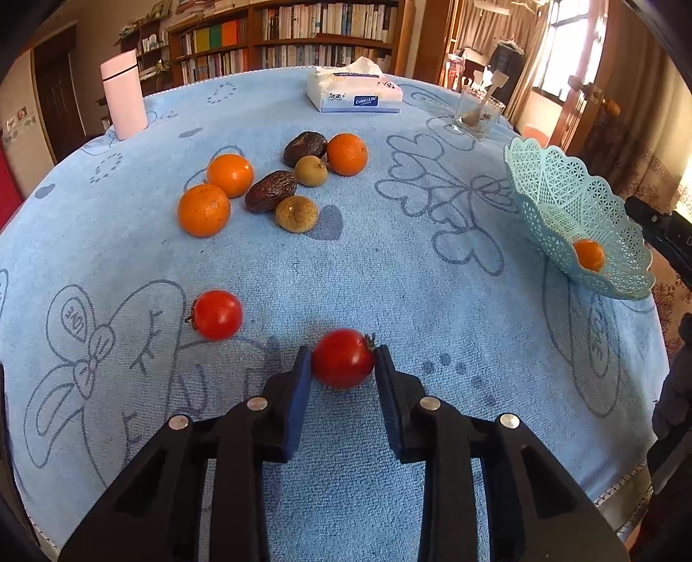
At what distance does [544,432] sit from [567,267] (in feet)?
0.420

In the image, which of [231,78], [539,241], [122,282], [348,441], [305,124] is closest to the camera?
[348,441]

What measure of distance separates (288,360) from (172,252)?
0.116 m

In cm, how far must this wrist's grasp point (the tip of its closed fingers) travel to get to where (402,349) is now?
3.4

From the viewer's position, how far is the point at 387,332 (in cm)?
14.5

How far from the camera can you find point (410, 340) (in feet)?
0.470

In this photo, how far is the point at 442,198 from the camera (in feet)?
0.711

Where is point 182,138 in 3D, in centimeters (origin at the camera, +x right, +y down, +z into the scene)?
(-20.2, -18.5, 25.4)

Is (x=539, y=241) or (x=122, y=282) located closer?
(x=122, y=282)

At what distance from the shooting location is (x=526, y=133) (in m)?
1.987

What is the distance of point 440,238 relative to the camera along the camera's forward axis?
189 millimetres

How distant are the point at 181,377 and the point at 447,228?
21.0 centimetres

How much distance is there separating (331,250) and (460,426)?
0.133 m

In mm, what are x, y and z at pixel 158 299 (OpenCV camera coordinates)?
(-117, 9, 139)

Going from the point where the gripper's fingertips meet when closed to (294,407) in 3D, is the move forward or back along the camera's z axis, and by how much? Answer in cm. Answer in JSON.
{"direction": "back", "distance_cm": 4.8}

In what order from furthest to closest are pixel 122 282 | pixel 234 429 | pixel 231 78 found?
pixel 231 78 → pixel 122 282 → pixel 234 429

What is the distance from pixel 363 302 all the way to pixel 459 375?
70 millimetres

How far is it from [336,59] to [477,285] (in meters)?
1.391

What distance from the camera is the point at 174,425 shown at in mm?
60

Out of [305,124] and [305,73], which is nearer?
[305,124]

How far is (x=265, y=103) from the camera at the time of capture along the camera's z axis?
324 millimetres

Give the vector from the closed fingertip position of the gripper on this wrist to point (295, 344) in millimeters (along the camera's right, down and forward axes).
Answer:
(-25, -4, 5)

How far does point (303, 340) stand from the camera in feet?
0.452

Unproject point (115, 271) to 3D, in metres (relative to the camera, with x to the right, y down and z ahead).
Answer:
(-0.172, -0.011, 0.147)

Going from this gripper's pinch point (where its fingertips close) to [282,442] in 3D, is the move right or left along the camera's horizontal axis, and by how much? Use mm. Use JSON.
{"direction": "left", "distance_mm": 17}

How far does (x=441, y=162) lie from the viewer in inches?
10.10
